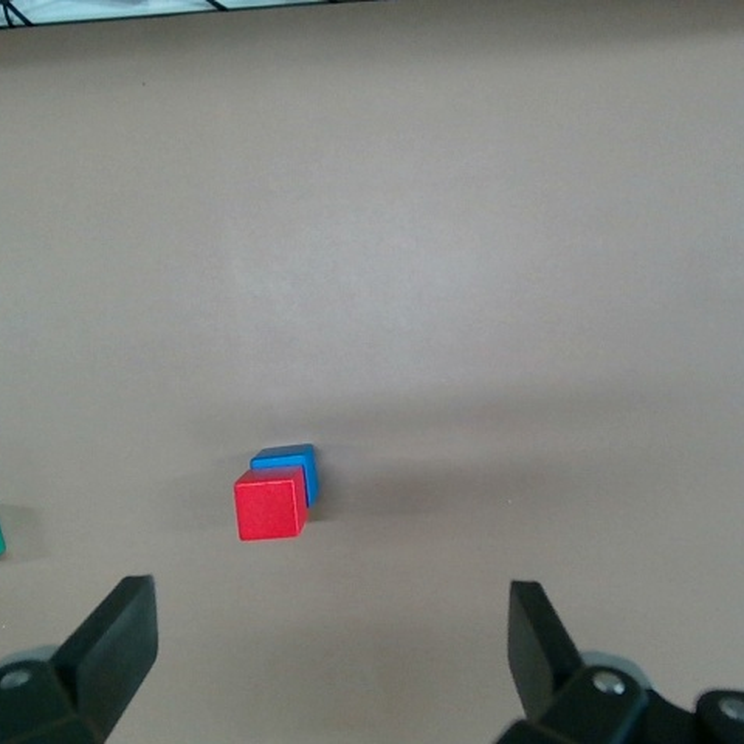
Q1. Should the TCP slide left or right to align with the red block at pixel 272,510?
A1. From what I can see, left.

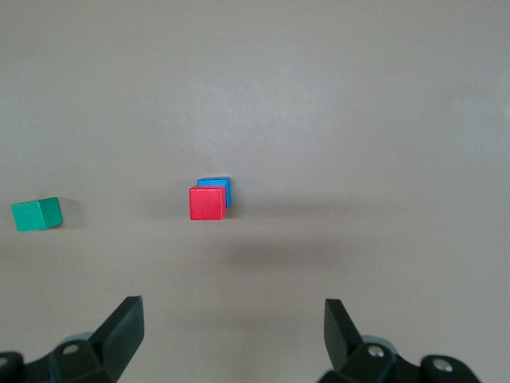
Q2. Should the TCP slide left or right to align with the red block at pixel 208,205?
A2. From what I can see, left.

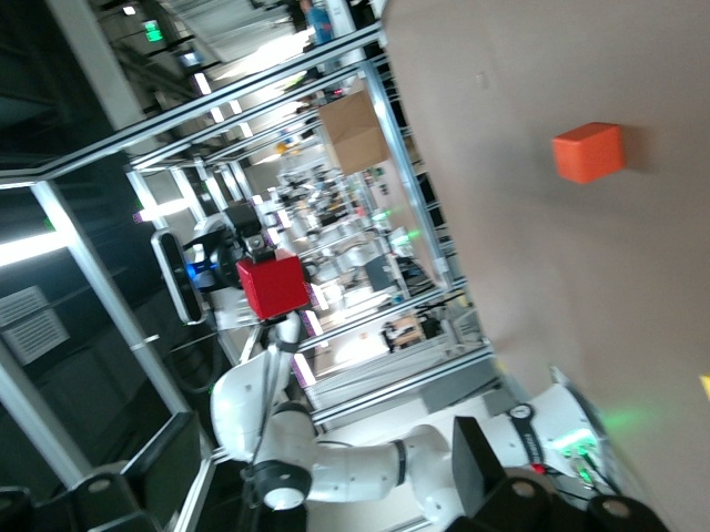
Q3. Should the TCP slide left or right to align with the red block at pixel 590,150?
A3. From what I can see, right.

